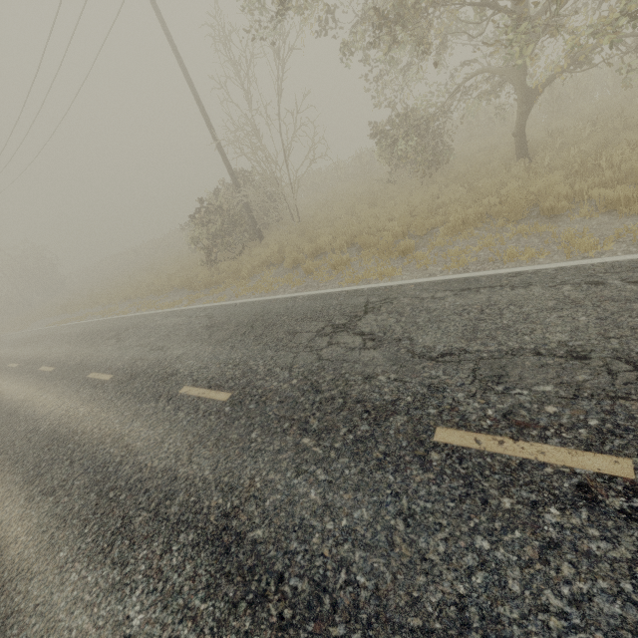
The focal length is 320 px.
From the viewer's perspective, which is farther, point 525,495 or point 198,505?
point 198,505

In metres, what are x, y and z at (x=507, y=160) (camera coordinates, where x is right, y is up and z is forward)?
(6.30, 5.27, 10.64)

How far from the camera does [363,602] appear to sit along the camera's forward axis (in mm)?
2447

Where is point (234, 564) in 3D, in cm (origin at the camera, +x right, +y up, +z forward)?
(-82, -238, 309)

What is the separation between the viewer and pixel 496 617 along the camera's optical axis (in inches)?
82.6

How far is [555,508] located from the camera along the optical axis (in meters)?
2.44

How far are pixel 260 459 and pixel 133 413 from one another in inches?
149

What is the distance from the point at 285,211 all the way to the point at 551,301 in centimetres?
1175

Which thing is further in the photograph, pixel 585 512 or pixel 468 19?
pixel 468 19

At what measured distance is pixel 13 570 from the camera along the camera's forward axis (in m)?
4.26

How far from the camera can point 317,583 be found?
2.67m

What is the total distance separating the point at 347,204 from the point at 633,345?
13103mm

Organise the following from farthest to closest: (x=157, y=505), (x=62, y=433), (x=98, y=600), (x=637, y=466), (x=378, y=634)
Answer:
(x=62, y=433) → (x=157, y=505) → (x=98, y=600) → (x=637, y=466) → (x=378, y=634)

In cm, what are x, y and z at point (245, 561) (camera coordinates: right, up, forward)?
(-70, -233, 307)

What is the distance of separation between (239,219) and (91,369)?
9.16 metres

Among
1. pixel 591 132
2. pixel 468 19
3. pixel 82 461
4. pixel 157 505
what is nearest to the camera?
pixel 157 505

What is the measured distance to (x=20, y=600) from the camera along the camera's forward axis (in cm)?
382

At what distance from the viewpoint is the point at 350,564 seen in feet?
8.80

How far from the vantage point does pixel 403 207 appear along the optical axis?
35.9ft

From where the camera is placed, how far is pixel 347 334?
570 centimetres

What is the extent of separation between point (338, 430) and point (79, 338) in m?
14.9

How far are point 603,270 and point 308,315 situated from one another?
5.00m

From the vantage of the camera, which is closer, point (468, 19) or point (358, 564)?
point (358, 564)
